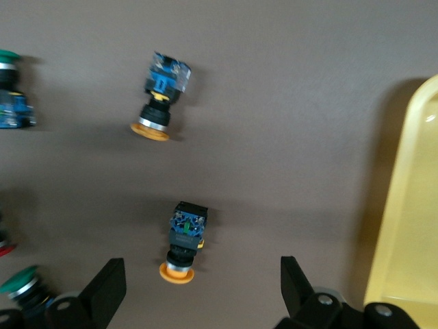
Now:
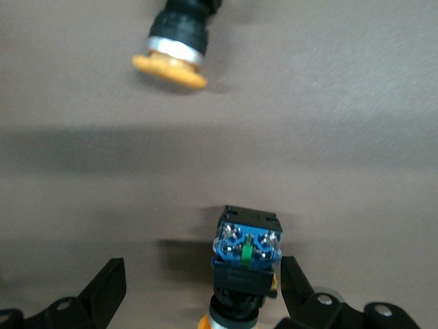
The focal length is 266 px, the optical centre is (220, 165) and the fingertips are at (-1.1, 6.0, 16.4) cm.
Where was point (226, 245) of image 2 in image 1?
[176, 222]
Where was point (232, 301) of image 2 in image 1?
[177, 251]
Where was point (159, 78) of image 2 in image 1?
[143, 137]
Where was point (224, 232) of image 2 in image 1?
[176, 215]
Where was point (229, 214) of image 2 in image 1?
[180, 206]
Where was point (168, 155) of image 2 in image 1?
[149, 170]
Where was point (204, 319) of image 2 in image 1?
[163, 263]
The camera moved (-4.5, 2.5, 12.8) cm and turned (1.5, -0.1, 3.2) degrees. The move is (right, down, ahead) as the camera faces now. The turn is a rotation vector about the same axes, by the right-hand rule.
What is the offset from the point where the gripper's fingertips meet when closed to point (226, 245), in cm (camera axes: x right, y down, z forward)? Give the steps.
Match in image 1: (176, 222)
Lens distortion: small
Corrected for the turn = (176, 222) rotated by (-1.5, 0.1, -3.2) degrees = (180, 232)
Disparity in x = 180 - 226 = -46 px
Pixels from centre = 180 - 220 = -40 px
Depth = (focal length * move right - pixels from centre * move ahead) / disparity = (266 * (-4.5) - (-40) * 12.8) / (-46) = (-1197 - (-512)) / (-46) = -685 / (-46) = 14.9 cm
Right of the camera = (x - centre x) * depth / focal length = (226 - 220) * 14.9 / 266 = 0.3 cm
Down from the camera = (y - centre y) * depth / focal length = (245 - 165) * 14.9 / 266 = 4.5 cm
Offset = (right, down, depth) - fingertips = (0.3, 4.5, 14.9) - (-1.1, 6.0, 16.4) = (1.4, -1.5, -1.5) cm
Between the fingers? maybe
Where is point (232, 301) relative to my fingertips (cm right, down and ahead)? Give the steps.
Match in image 1: (177, 251)
Lens distortion: small
Corrected for the turn = (177, 251) rotated by (-1.5, 0.1, -3.2) degrees = (182, 261)
Disparity in x = 182 - 232 = -50 px
Pixels from centre = 182 - 220 = -38 px
Depth = (focal length * move right - pixels from centre * move ahead) / disparity = (266 * (-4.5) - (-38) * 12.8) / (-50) = (-1197 - (-486.4)) / (-50) = -710.6 / (-50) = 14.2 cm
Right of the camera = (x - centre x) * depth / focal length = (232 - 220) * 14.2 / 266 = 0.6 cm
Down from the camera = (y - centre y) * depth / focal length = (301 - 165) * 14.2 / 266 = 7.3 cm
Offset = (right, down, depth) - fingertips = (0.6, 7.3, 14.2) - (-1.1, 6.0, 16.4) = (1.7, 1.3, -2.2) cm
Between the fingers? maybe
